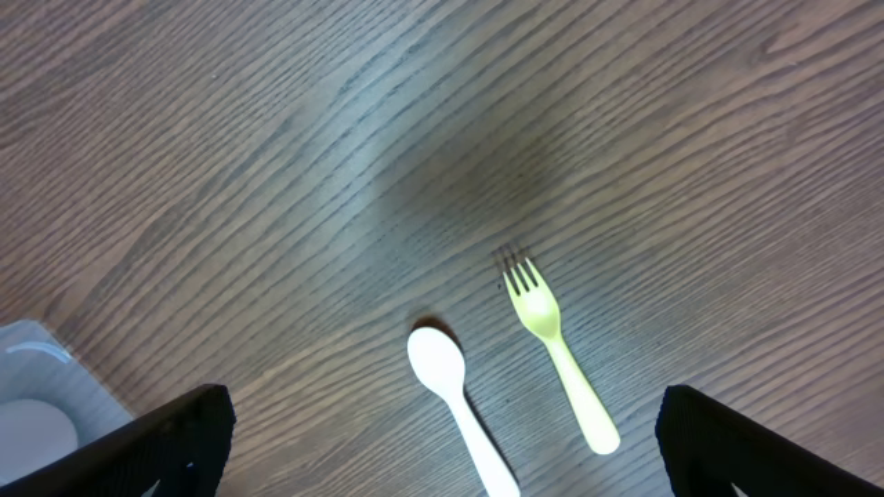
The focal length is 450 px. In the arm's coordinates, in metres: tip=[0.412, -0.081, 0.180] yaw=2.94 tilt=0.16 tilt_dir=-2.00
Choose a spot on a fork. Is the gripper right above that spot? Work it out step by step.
Fork: at (535, 304)
Where the gripper would land: (429, 221)
Gap right in the picture ≈ 0.067 m
Gap up in the picture ≈ -0.052 m
Picture right, in the arm's axes = (cos(yaw), sin(yaw)) = (cos(2.94), sin(2.94)) = (-0.980, 0.200)
Picture up, in the arm's axes = (-sin(yaw), cos(yaw)) = (-0.200, -0.980)
Move = gap right · picture right + gap up · picture up = 0.067 · (-0.980, 0.200) + (-0.052) · (-0.200, -0.980) = (-0.055, 0.064) m
Target = tip + move = (0.412, -0.081) + (-0.055, 0.064) = (0.357, -0.017) m
Length of the move = √((-0.055)² + 0.064²) = 0.084 m
Lined up (within 0.02 m)? 0.084 ≥ 0.02, so no
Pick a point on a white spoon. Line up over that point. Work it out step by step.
White spoon: at (434, 352)
Where the gripper would land: (429, 221)
Gap right in the picture ≈ 0.003 m
Gap up in the picture ≈ -0.085 m
Picture right, in the arm's axes = (cos(yaw), sin(yaw)) = (cos(2.94), sin(2.94)) = (-0.980, 0.200)
Picture up, in the arm's axes = (-sin(yaw), cos(yaw)) = (-0.200, -0.980)
Move = gap right · picture right + gap up · picture up = 0.003 · (-0.980, 0.200) + (-0.085) · (-0.200, -0.980) = (0.014, 0.084) m
Target = tip + move = (0.412, -0.081) + (0.014, 0.084) = (0.426, 0.003) m
Length of the move = √(0.014² + 0.084²) = 0.085 m
Already lined up (within 0.02 m)? 0.085 ≥ 0.02, so no
